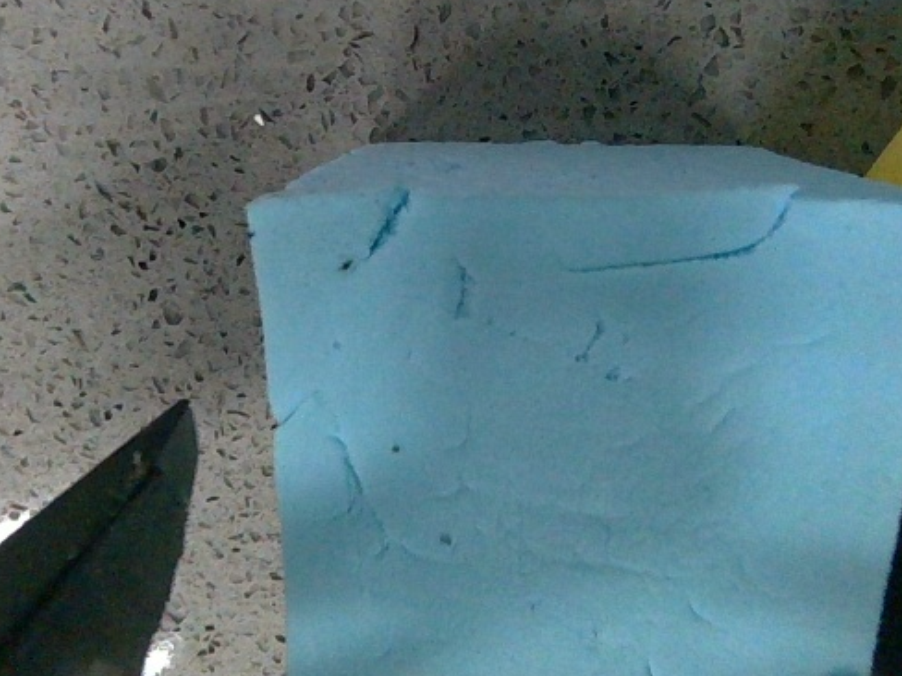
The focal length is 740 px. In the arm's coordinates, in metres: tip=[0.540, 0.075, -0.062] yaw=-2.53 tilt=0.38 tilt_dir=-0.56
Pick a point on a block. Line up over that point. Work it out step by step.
Block: pixel (601, 431)
Going straight down, the gripper lands at: (465, 417)
Gap right in the picture ≈ 0.015 m
Gap up in the picture ≈ 0.013 m
Picture right, in the arm's axes = (cos(yaw), sin(yaw)) = (cos(-2.53), sin(-2.53)) = (-0.819, -0.574)
Picture up, in the arm's axes = (-sin(yaw), cos(yaw)) = (0.574, -0.819)
Move = gap right * picture right + gap up * picture up = 0.015 * (-0.819, -0.574) + 0.013 * (0.574, -0.819) = (-0.005, -0.019) m
New position = tip + move = (0.540, 0.075) + (-0.005, -0.019) = (0.535, 0.056) m
Length of the move = sqrt((-0.005)^2 + (-0.019)^2) = 0.01965 m
Lined up already (within 0.02 m)? 0.01965 < 0.02, so yes
